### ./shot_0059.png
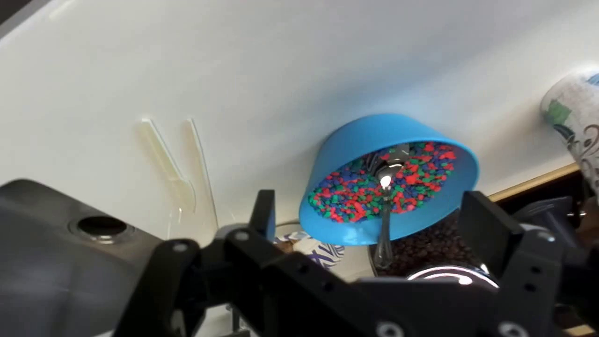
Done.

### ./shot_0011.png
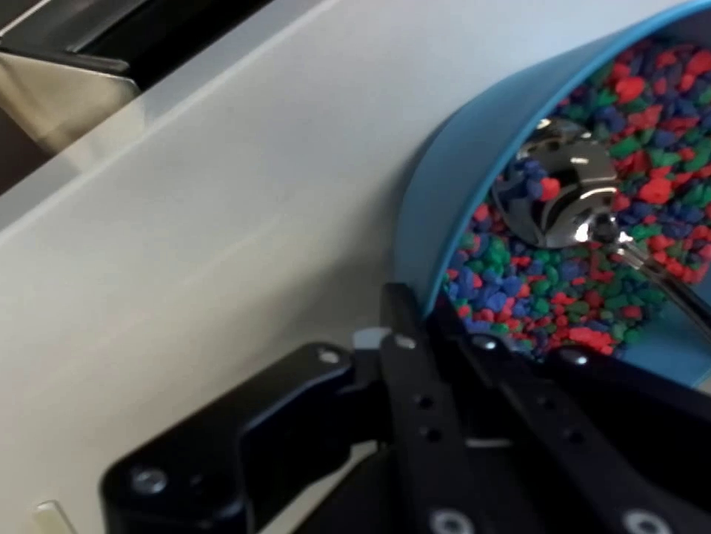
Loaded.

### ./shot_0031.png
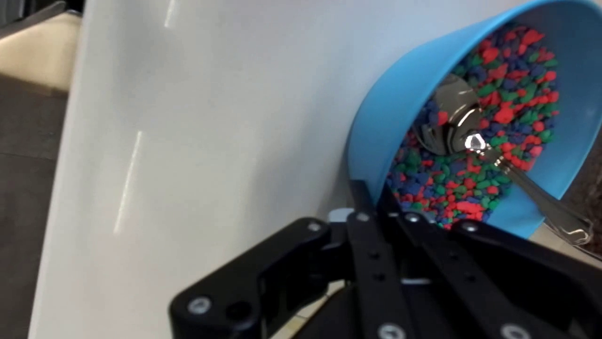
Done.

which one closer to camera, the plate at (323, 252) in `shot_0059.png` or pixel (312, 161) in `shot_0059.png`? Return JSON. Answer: {"result": "pixel (312, 161) in `shot_0059.png`"}
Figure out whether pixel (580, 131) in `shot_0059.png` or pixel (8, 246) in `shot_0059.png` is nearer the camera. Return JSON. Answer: {"result": "pixel (580, 131) in `shot_0059.png`"}
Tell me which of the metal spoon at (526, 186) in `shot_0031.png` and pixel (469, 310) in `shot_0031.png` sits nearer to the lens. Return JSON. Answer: {"result": "pixel (469, 310) in `shot_0031.png`"}
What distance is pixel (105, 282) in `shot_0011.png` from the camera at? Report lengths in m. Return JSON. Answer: {"result_m": 0.181}
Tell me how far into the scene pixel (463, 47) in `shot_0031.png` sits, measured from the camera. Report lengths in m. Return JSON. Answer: {"result_m": 0.138}
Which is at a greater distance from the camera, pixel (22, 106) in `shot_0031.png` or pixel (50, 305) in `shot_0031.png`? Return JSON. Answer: {"result": "pixel (22, 106) in `shot_0031.png`"}
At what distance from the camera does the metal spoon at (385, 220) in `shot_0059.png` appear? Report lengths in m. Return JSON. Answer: {"result_m": 0.387}
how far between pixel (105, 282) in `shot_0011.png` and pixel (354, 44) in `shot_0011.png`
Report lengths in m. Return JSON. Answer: {"result_m": 0.116}
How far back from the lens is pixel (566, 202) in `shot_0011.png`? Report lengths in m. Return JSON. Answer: {"result_m": 0.194}
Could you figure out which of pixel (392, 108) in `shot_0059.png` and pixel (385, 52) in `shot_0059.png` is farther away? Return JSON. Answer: {"result": "pixel (392, 108) in `shot_0059.png`"}
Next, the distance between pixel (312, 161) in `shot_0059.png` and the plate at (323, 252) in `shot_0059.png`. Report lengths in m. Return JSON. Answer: {"result_m": 0.218}
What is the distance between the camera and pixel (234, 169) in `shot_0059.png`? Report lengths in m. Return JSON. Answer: {"result_m": 0.351}
